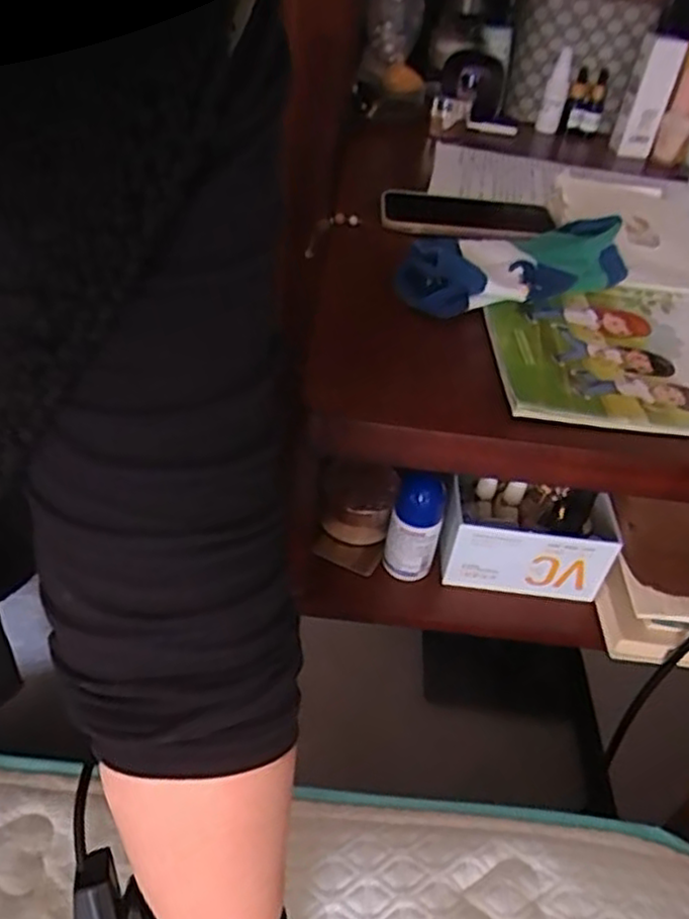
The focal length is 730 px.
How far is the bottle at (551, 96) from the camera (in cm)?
91.8
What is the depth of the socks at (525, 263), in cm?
58.0
